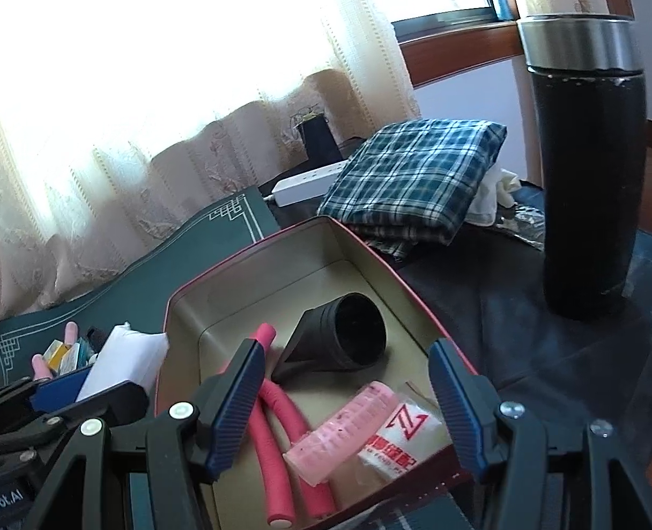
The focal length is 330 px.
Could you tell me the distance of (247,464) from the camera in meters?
0.196

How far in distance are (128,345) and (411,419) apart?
0.144 meters

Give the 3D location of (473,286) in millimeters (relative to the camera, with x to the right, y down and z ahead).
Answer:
(118, 18, 246)

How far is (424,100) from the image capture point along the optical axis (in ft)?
2.371

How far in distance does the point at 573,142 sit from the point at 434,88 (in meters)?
0.727

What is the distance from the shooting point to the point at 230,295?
321mm

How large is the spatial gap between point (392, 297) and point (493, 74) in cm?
88.6

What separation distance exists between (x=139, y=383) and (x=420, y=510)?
0.508ft

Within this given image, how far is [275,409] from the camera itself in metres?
0.205

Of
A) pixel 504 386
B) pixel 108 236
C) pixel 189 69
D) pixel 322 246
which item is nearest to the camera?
pixel 504 386

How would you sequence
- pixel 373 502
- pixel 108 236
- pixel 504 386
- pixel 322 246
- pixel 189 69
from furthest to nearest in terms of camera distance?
pixel 108 236
pixel 189 69
pixel 322 246
pixel 504 386
pixel 373 502

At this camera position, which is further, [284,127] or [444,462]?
[284,127]

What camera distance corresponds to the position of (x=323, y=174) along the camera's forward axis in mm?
486

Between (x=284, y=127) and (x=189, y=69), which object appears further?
(x=284, y=127)

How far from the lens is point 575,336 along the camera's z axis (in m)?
0.169

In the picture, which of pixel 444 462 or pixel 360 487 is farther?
pixel 360 487

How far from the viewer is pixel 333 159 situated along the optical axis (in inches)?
21.66

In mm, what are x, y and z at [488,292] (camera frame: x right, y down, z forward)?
(126, 22, 234)

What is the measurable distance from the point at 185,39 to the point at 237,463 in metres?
0.634

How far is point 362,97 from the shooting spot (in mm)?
549

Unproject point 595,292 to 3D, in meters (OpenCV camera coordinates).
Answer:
(0.171, 0.018, 0.158)

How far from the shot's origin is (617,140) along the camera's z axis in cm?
10.1

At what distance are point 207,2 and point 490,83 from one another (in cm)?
77.5
